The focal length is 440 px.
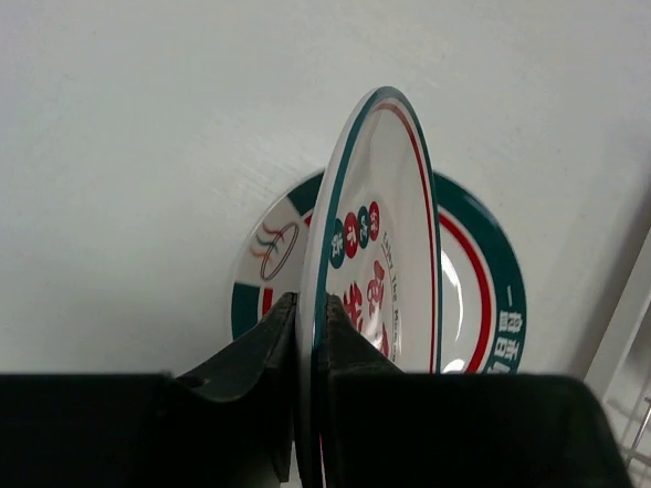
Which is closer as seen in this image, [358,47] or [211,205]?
[211,205]

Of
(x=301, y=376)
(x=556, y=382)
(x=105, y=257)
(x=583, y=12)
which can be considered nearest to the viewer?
(x=556, y=382)

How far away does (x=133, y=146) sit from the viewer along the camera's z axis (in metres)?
0.285

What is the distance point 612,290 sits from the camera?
13.23 inches

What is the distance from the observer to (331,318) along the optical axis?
0.379 feet

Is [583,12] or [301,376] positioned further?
[583,12]

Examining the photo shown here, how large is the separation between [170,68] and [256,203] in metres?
0.107

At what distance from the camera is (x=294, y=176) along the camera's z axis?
0.987 feet

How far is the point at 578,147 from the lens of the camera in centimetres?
34.1

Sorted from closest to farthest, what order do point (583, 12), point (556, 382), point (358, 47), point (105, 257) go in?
point (556, 382) → point (105, 257) → point (358, 47) → point (583, 12)

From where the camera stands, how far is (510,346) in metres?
0.289

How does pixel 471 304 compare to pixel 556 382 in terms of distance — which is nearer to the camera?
pixel 556 382

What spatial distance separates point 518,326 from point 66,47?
0.351 meters

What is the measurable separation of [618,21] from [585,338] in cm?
25.9

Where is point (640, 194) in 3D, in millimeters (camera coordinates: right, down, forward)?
(254, -40, 347)

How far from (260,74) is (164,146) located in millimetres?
82

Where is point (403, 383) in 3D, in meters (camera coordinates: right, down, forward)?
(0.006, 0.011, 0.033)

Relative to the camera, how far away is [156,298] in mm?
279

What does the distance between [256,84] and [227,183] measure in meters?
0.072

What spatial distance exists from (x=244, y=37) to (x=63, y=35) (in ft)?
0.382

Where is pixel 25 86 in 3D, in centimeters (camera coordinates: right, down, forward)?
(-19.1, -10.0, 27.7)

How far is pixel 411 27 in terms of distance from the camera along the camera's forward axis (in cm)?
32.5

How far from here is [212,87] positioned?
0.296 m
